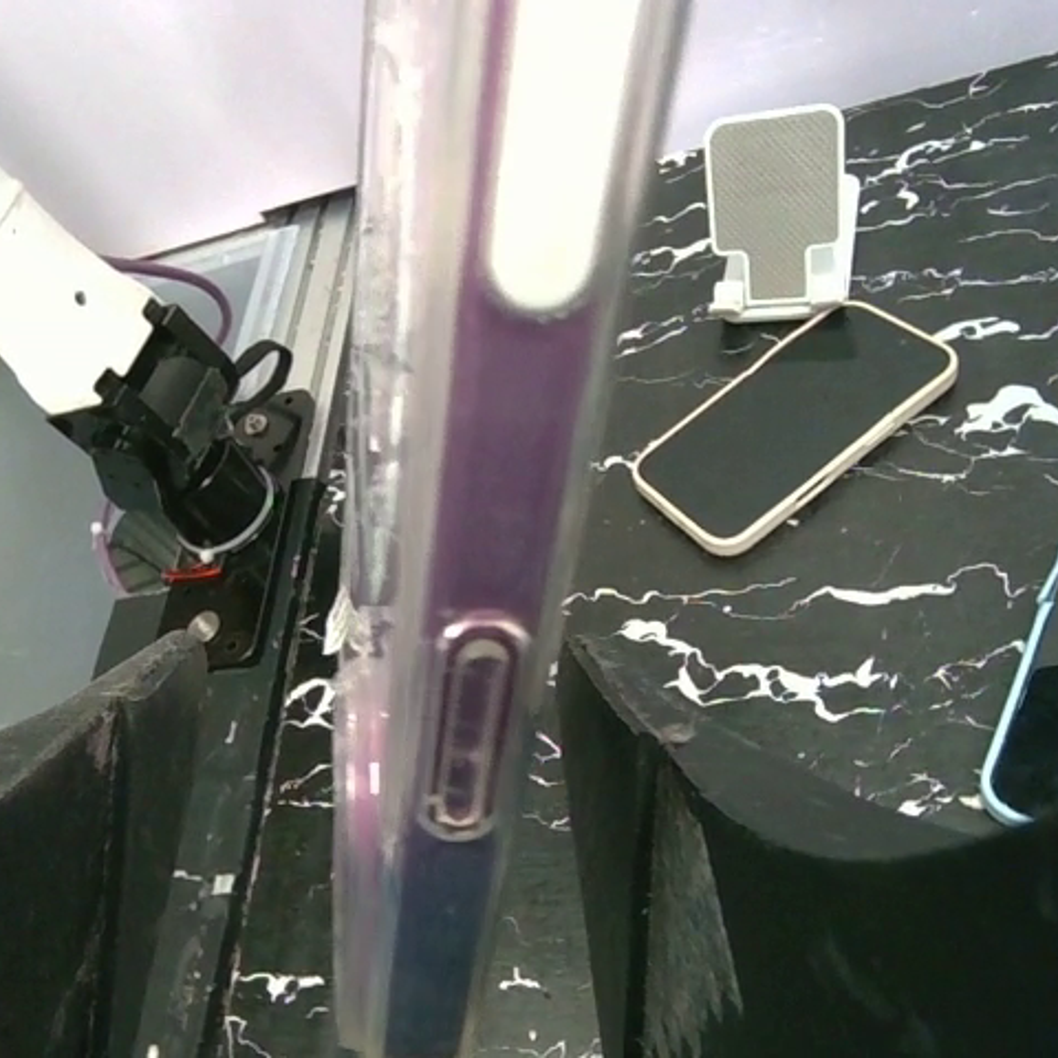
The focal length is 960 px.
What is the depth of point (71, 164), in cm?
74.0
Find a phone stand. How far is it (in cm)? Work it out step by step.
Pixel: (779, 186)
Edges: (780, 112), (787, 319)
Span in the image = √((787 − 780)² + (319 − 112)²) = 207 px
Physical span ≈ 10.2 cm
Distance = focal length × physical span ÷ span in the image = 960 × 10.2 ÷ 207 = 47.3 cm
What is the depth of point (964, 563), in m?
0.401
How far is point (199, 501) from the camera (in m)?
0.527
